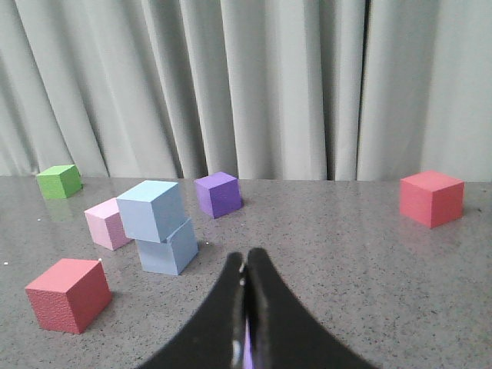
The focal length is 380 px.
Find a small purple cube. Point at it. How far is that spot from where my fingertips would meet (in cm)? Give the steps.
Where the fingertips would meet: at (253, 279), depth ≈ 11.7 cm
Small purple cube: at (217, 190), depth ≈ 66.5 cm
Forward = object depth − fingertip depth = 66.5 − 11.7 = 54.8 cm
Right of the fingertips ≈ -4.8 cm
Down from the fingertips ≈ -0.6 cm
Total distance = √(forward² + right² + down²) = √(54.8² + (-4.8)² + (-0.6)²) = 55.0 cm
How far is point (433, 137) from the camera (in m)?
0.71
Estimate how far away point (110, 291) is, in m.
0.51
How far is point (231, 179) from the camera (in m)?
0.68
